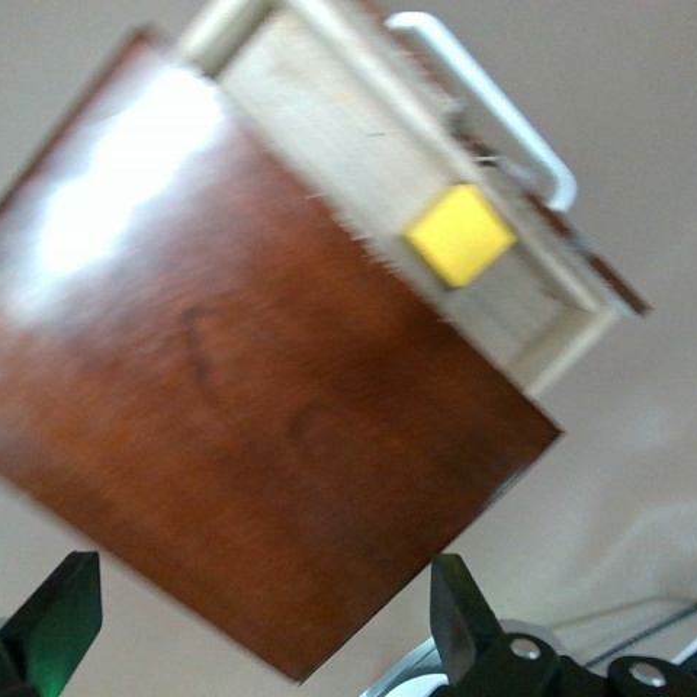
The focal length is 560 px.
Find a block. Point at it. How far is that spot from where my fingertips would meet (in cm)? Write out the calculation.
Where the fingertips would meet: at (266, 567), depth ≈ 16.4 cm
Block: at (458, 234), depth ≈ 38.5 cm
Forward = object depth - fingertip depth = 38.5 - 16.4 = 22.1 cm
Right of the fingertips ≈ 11.7 cm
Down from the fingertips ≈ -14.5 cm
Straight-line distance = sqrt(forward^2 + right^2 + down^2) = sqrt(22.1^2 + 11.7^2 + (-14.5)^2) = 28.9 cm
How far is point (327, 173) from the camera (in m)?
0.392
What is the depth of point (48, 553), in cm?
58.1
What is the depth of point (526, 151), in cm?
38.1
